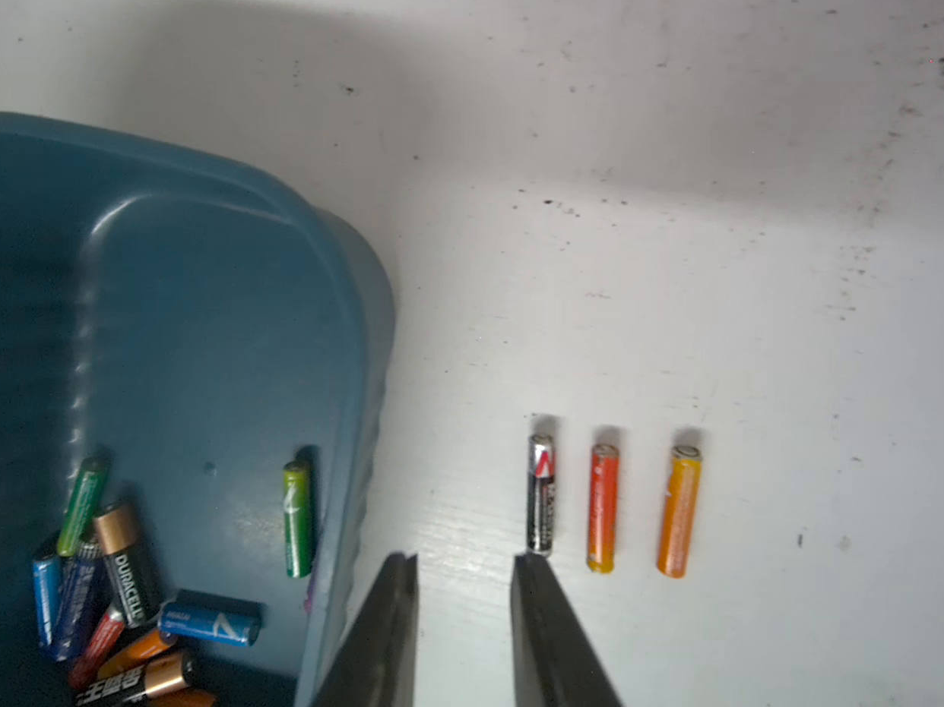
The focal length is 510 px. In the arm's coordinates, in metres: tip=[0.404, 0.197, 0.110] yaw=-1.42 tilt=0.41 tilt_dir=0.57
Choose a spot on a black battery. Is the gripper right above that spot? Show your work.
Black battery: at (540, 493)
Going straight down, the gripper lands at: (500, 409)
Error right in the picture ≈ 0.015 m
Error up in the picture ≈ -0.026 m
Picture right, in the arm's axes = (cos(yaw), sin(yaw)) = (cos(-1.42), sin(-1.42)) = (0.150, -0.989)
Picture up, in the arm's axes = (-sin(yaw), cos(yaw)) = (0.989, 0.150)
Move = error right * picture right + error up * picture up = 0.015 * (0.150, -0.989) + (-0.026) * (0.989, 0.150) = (-0.023, -0.019) m
New position = tip + move = (0.404, 0.197) + (-0.023, -0.019) = (0.381, 0.178) m
Distance to move = sqrt((-0.023)^2 + (-0.019)^2) = 0.030 m
Lined up (within 0.02 m)? 0.030 >= 0.02, so no
